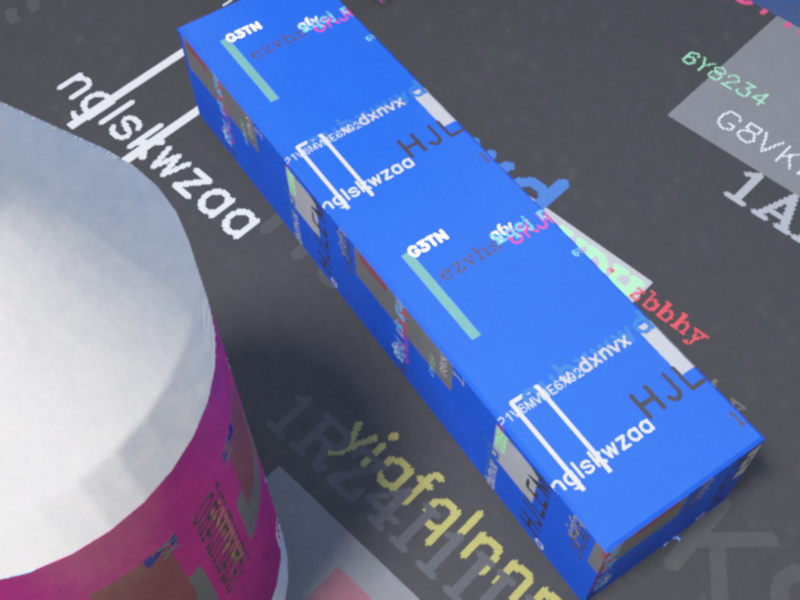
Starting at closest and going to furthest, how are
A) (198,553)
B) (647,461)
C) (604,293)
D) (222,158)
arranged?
(198,553) → (647,461) → (604,293) → (222,158)

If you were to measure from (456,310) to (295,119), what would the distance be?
0.236ft

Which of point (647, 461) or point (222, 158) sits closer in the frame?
point (647, 461)

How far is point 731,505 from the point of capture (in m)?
0.243

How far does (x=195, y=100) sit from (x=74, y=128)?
0.038 metres

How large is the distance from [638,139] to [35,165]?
223 mm

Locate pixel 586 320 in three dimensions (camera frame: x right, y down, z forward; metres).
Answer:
(0.042, 0.005, 0.230)

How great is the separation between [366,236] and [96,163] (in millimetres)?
115

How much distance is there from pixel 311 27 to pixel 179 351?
0.173m

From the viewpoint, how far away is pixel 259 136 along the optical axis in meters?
0.267

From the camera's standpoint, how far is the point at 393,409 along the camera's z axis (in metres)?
0.258

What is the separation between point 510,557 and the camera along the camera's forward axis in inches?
9.32

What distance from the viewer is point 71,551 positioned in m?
0.135

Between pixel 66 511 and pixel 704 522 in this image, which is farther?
pixel 704 522

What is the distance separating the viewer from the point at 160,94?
320 mm

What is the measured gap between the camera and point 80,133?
12.26 inches

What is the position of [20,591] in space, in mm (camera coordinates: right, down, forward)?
(-52, 40, 138)

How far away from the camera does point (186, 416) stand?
14.0 centimetres

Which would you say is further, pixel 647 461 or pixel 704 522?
pixel 704 522

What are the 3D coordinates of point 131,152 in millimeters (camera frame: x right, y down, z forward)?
(-81, -45, 307)

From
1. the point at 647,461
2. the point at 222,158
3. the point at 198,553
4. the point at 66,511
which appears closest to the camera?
the point at 66,511

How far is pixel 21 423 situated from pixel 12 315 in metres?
0.013

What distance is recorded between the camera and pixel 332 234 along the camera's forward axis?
254mm
